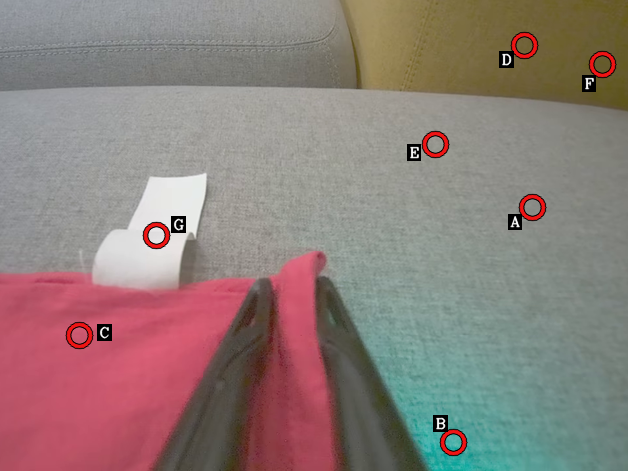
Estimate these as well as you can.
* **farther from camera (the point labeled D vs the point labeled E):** the point labeled D
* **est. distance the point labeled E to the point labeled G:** 5.7 inches
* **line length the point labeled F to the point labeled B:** 15.2 inches
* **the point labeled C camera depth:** 3.3 inches
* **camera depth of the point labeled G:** 4.1 inches
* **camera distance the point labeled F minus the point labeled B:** 9.1 inches
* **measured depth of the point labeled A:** 5.9 inches
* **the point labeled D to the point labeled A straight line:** 9.0 inches
